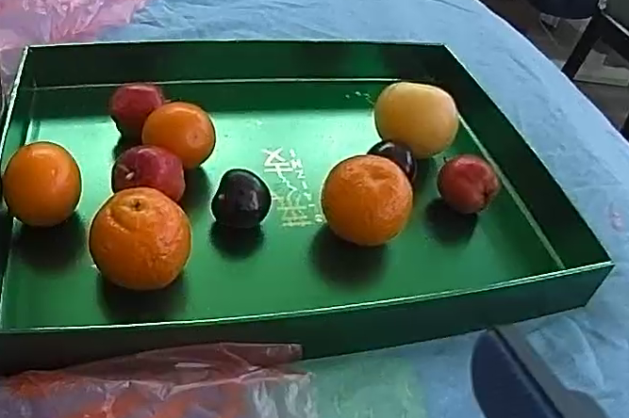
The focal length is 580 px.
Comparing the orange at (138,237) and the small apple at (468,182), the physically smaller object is the small apple.
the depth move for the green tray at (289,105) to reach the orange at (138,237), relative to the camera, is closer
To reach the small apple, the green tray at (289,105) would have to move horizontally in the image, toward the right.
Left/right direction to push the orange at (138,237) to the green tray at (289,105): right.
